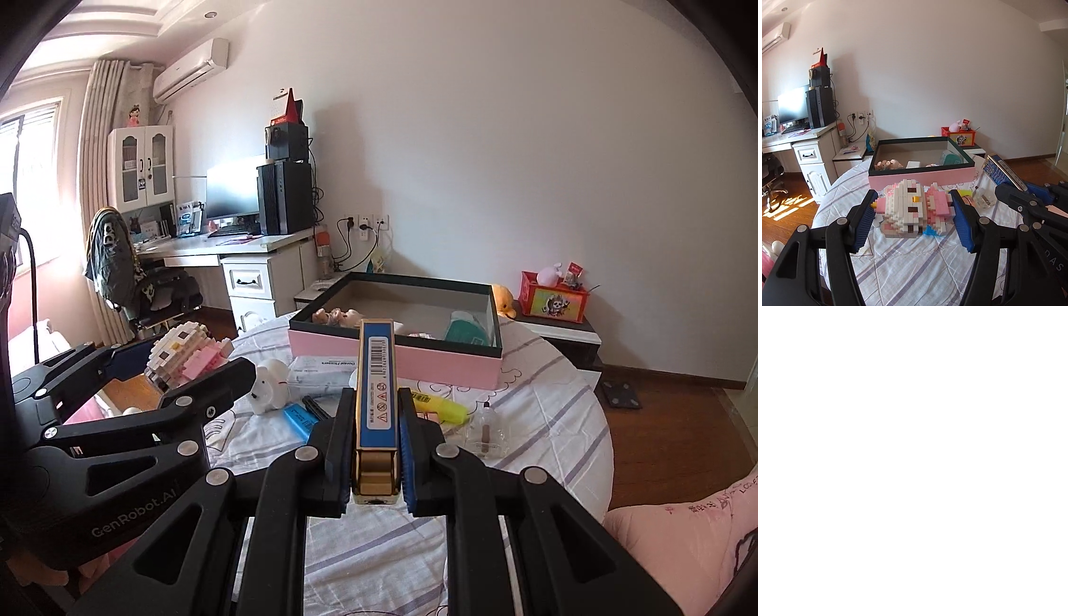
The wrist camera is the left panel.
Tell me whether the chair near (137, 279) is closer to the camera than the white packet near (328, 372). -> No.
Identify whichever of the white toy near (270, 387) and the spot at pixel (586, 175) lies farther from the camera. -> The spot at pixel (586, 175).
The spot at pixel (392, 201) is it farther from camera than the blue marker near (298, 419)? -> Yes.
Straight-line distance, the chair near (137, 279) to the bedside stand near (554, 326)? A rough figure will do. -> 2179 mm.
